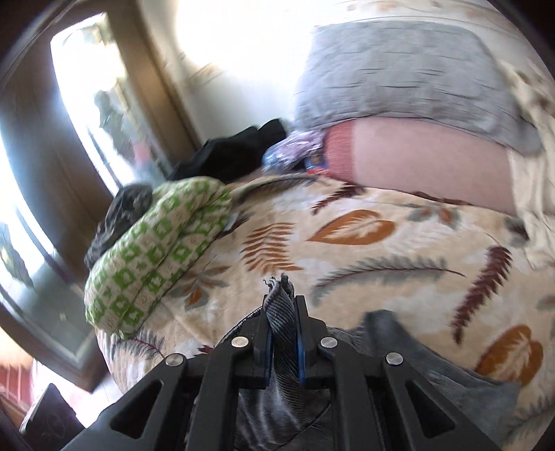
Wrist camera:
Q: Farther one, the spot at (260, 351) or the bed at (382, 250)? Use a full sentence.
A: Between the spot at (260, 351) and the bed at (382, 250), the more distant from the lens is the bed at (382, 250).
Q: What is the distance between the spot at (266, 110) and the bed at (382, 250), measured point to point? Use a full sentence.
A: The spot at (266, 110) and the bed at (382, 250) are 812 millimetres apart.
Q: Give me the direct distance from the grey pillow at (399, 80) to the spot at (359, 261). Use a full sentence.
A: The spot at (359, 261) lies at a distance from the grey pillow at (399, 80) of about 395 millimetres.
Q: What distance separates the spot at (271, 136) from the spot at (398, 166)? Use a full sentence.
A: The straight-line distance between the spot at (271, 136) and the spot at (398, 166) is 524 millimetres.
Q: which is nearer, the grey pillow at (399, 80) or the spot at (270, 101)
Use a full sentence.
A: Of the grey pillow at (399, 80) and the spot at (270, 101), the lower depth value goes to the grey pillow at (399, 80).
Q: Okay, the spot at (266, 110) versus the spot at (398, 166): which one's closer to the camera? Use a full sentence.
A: Comparing the spot at (266, 110) with the spot at (398, 166), the nearer to the camera is the spot at (398, 166).
